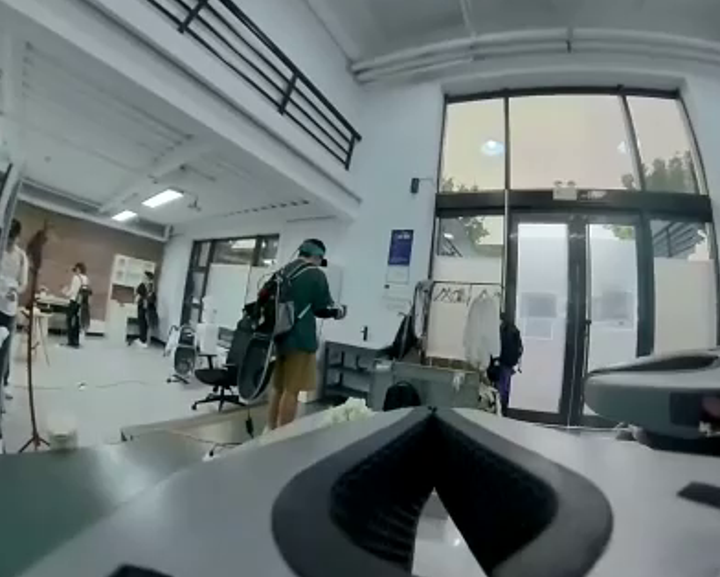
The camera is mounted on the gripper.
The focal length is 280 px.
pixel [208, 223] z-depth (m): 5.7
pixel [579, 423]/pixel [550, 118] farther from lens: pixel [550, 118]
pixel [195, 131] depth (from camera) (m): 2.1
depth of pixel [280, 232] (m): 4.6
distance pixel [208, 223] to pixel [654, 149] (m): 7.8
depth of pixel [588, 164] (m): 2.5
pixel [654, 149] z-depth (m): 2.0
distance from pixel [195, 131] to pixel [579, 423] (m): 4.7
